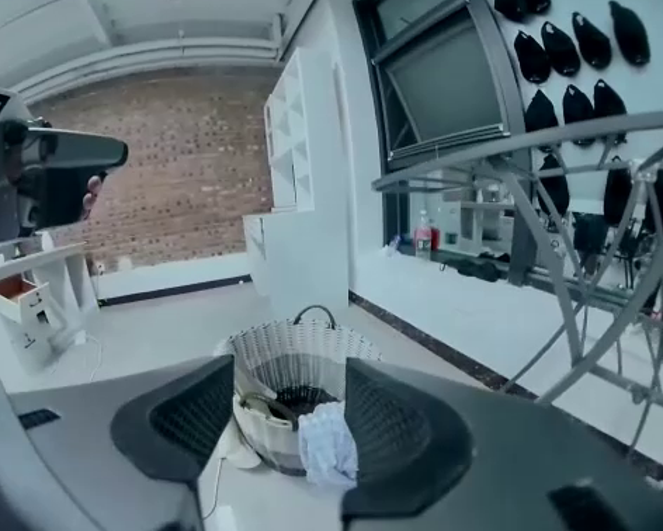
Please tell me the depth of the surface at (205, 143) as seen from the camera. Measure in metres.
1.74
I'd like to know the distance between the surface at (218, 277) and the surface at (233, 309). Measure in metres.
0.69
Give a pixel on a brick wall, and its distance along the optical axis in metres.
(180, 183), 1.71 metres
